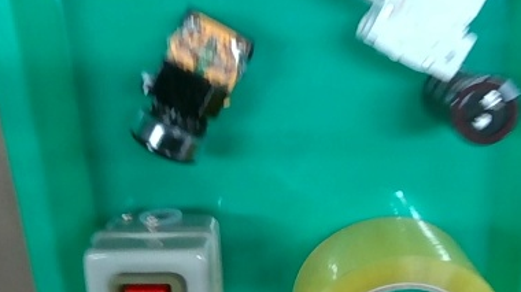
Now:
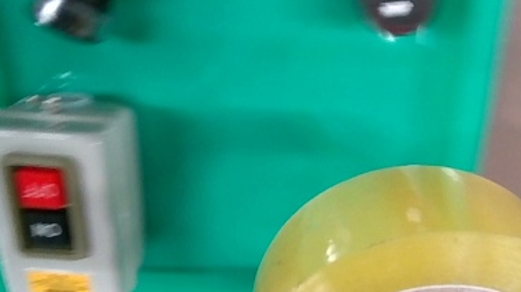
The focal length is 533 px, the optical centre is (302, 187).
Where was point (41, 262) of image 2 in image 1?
out of view
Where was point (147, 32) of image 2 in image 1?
[235, 149]
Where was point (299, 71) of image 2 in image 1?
[378, 176]
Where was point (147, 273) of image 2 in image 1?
out of view
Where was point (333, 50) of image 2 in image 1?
[410, 155]
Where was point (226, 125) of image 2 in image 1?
[309, 229]
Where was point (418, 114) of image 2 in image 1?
[491, 208]
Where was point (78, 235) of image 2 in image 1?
out of view
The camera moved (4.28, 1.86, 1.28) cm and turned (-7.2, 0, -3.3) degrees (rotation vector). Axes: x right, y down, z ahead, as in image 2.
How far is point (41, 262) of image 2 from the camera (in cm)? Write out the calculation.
Same point in image 1: out of view, so can't triangulate
Depth ≈ 25.1 cm
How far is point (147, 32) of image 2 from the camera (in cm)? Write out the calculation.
Same point in image 1: (235, 149)
Lens distortion: small
Without the rotation = (235, 149) rotated by (7.2, 0, 3.3) degrees = (238, 77)
Disparity in x = 238 - 147 = 91 px
Pixels from centre = 238 - 302 = -64 px
Depth = (focal length × move right - pixels from centre × move ahead) / disparity = (533 × 4.28 - (-64) × 1.28) / 91 = (2281.24 - (-81.92)) / 91 = 2363.16 / 91 = 26.0 cm
